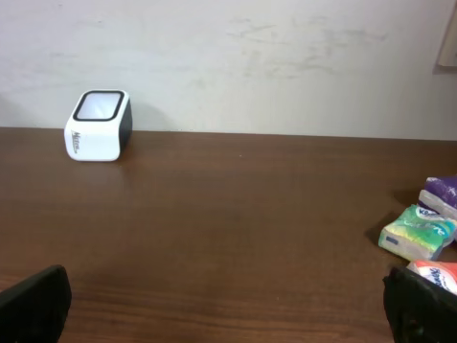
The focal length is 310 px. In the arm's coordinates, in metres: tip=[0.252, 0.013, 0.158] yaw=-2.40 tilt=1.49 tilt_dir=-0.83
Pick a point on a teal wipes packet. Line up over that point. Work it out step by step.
Teal wipes packet: at (420, 233)
Spot straight below the gripper: below the image
Gap right in the image ≈ 0.203 m
Gap up in the image ≈ 0.183 m
Image right, in the arm's axes = (cos(yaw), sin(yaw)) = (cos(-2.40), sin(-2.40)) = (-0.737, -0.675)
Image up, in the arm's axes = (-sin(yaw), cos(yaw)) = (0.675, -0.737)
Move = gap right × image right + gap up × image up = 0.203 × (-0.737, -0.675) + 0.183 × (0.675, -0.737) = (-0.026, -0.272) m
Goal = tip + move = (0.252, 0.013) + (-0.026, -0.272) = (0.226, -0.259) m
Length of the move = √((-0.026)² + (-0.272)²) = 0.273 m
Lined up to begin with (within 0.02 m)? 0.273 ≥ 0.02, so no
